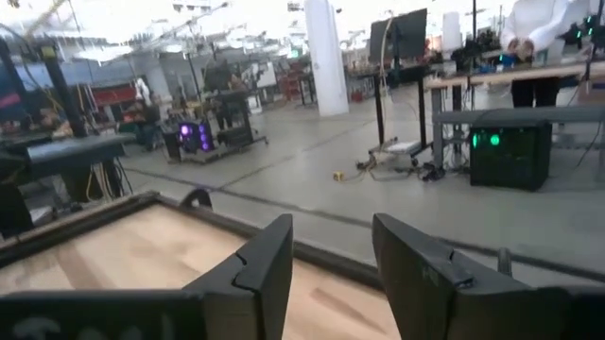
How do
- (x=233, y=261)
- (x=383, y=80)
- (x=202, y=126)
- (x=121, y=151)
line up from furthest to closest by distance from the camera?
(x=202, y=126), (x=383, y=80), (x=121, y=151), (x=233, y=261)

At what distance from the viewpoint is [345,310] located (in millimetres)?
332

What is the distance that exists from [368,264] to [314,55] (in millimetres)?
5787

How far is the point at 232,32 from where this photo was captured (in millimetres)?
5645

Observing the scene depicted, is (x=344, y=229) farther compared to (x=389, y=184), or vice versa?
(x=389, y=184)

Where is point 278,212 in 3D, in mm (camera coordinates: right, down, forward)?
(-222, 365, 2723)

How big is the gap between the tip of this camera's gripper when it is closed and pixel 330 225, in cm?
232.7

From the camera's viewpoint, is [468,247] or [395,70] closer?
[468,247]

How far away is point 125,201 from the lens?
0.768 m

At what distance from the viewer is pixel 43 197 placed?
3415 mm

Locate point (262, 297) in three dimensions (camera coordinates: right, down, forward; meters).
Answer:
(-0.008, 0.025, 0.062)

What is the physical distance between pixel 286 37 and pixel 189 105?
230.4 centimetres

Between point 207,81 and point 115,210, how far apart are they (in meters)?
4.862

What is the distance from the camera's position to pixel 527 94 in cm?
262.7

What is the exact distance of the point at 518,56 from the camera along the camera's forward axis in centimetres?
249.6

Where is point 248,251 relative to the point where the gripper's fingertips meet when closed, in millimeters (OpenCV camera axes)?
(-24, 1, -34)

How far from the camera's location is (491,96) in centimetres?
314.8

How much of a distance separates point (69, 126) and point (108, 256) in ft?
3.891

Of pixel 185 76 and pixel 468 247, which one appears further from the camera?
pixel 185 76

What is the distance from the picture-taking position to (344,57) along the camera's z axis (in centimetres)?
584.8

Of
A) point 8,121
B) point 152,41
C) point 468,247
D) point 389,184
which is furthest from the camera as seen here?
point 152,41

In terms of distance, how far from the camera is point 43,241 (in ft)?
2.026

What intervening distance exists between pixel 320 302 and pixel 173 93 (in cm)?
583.5

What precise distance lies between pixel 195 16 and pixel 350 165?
4.087 meters

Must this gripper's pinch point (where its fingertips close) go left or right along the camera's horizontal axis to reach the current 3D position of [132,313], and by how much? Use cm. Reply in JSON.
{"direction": "left", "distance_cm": 3.0}

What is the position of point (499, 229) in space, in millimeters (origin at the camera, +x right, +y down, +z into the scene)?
(1251, 365, 1939)

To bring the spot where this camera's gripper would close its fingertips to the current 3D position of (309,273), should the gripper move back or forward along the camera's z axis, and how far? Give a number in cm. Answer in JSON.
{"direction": "forward", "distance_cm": 29.5}
